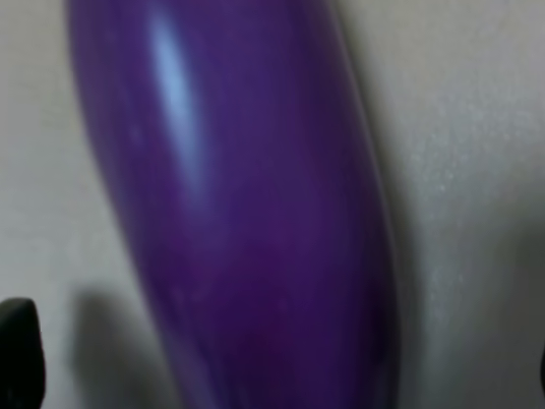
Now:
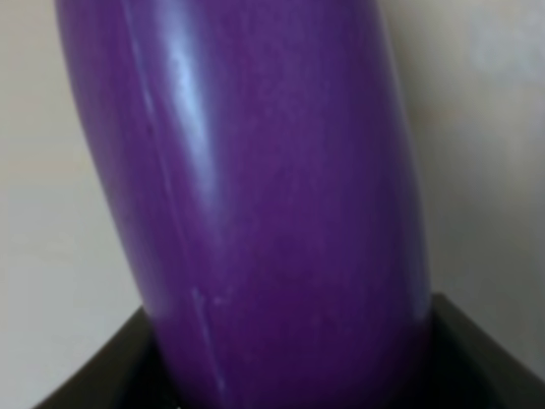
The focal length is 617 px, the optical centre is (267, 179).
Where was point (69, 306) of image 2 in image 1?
out of view
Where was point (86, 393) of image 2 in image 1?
on the gripper
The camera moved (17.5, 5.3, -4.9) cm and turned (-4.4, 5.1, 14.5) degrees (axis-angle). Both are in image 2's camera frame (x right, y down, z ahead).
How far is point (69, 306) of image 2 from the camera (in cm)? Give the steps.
Match in image 1: out of view, so can't triangulate
Depth: about 16.3 cm
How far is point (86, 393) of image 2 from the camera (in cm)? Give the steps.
Match in image 1: it moves with the camera, so can't triangulate
Depth: about 7.9 cm
